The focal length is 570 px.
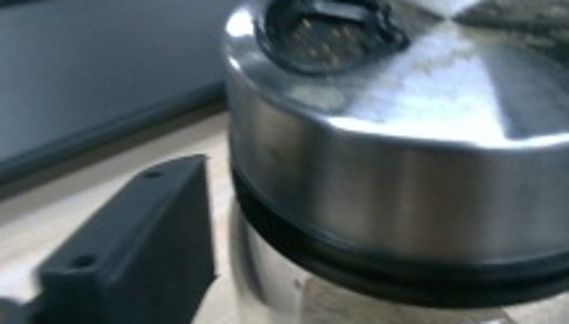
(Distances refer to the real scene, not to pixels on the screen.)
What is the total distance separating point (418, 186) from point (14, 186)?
0.712 feet

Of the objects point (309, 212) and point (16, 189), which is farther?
point (16, 189)

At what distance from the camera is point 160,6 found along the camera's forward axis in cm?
39.9

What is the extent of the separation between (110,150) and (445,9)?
0.207m

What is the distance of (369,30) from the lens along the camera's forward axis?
6.9 centimetres

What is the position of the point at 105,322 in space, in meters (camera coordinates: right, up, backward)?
(-0.019, -0.018, -0.067)

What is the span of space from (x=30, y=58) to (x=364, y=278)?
32.1cm

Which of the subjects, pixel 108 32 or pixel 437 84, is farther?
pixel 108 32

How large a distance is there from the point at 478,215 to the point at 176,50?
0.296 m

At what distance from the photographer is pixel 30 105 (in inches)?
11.42

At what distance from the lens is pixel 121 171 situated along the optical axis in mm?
243

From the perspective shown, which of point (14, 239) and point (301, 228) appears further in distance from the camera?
point (14, 239)

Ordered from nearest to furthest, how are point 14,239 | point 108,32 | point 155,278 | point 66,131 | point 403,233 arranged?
point 403,233, point 155,278, point 14,239, point 66,131, point 108,32

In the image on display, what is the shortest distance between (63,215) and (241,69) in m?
0.179

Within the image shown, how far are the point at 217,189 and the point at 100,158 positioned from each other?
5.8cm

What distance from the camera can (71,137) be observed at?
0.259 metres

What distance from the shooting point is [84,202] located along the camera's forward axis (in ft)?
0.750

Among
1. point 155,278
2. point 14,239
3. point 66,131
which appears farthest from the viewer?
point 66,131

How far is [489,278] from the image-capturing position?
0.216 feet

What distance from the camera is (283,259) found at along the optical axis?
65mm

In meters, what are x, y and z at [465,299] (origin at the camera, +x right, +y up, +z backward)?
(0.022, -0.017, -0.067)

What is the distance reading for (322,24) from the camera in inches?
2.78

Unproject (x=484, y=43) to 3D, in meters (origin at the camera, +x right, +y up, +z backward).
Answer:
(0.025, 0.015, -0.067)
